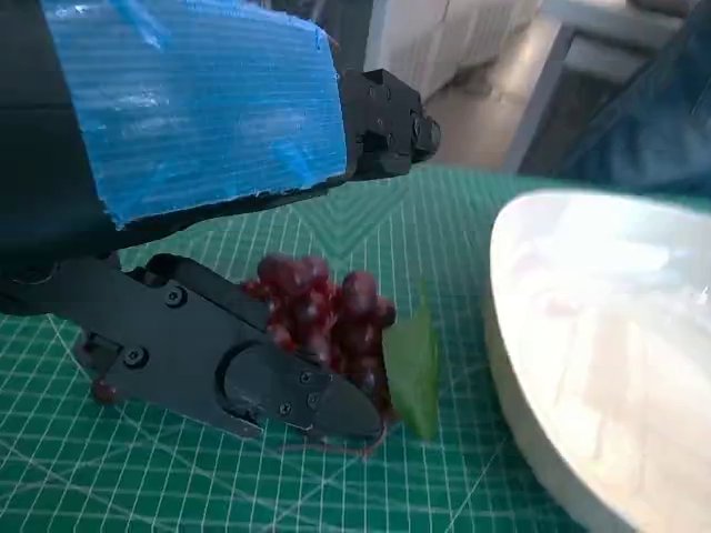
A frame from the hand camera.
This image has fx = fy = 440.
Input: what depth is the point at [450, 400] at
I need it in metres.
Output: Roughly 0.24 m.
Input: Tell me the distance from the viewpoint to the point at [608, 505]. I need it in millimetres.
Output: Roughly 150 mm.
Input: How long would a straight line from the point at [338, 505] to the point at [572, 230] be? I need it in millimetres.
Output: Roughly 243 mm.
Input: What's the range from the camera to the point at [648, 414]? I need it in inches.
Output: Roughly 10 in.
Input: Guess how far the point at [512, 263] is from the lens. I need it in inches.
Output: Roughly 11 in.
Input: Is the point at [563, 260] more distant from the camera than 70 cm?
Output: Nope.
